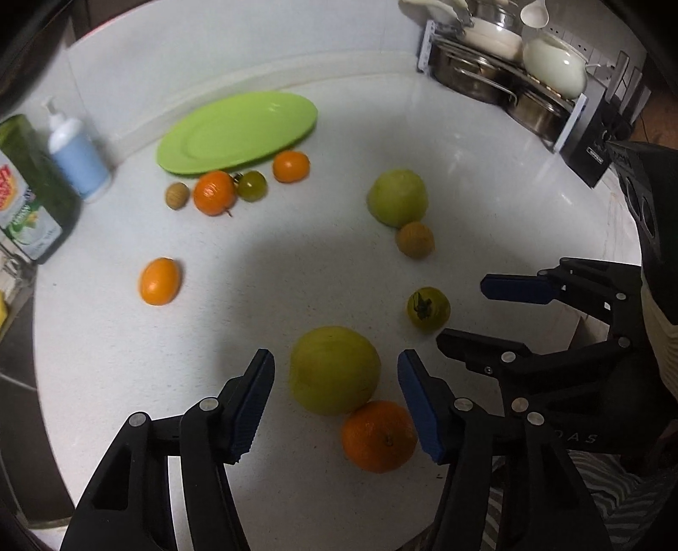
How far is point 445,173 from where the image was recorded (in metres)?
0.27

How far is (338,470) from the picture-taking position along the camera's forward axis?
0.13 m

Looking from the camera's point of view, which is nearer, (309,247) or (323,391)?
(323,391)

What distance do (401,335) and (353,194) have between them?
5.51 inches

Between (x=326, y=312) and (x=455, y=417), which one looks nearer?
(x=455, y=417)

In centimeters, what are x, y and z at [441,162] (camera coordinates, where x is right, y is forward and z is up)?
(12.9, 27.5, 15.4)

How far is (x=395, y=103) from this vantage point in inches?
14.07

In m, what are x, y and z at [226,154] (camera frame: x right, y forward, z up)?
(-0.130, 0.261, 0.158)

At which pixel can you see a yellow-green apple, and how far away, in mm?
(334, 375), 117 mm

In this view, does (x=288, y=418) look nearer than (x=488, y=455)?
No

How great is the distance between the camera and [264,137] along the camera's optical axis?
0.28 m

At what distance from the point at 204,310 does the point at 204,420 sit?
0.435 ft

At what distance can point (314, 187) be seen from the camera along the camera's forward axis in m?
0.24

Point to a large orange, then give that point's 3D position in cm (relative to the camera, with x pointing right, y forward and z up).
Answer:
[378, 435], at (2.1, 11.5, -7.4)

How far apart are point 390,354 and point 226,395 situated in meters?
0.12

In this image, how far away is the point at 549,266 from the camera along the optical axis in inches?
8.38

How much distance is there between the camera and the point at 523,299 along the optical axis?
0.14m

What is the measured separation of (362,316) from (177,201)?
20.9 centimetres

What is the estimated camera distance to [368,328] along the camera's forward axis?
0.583ft
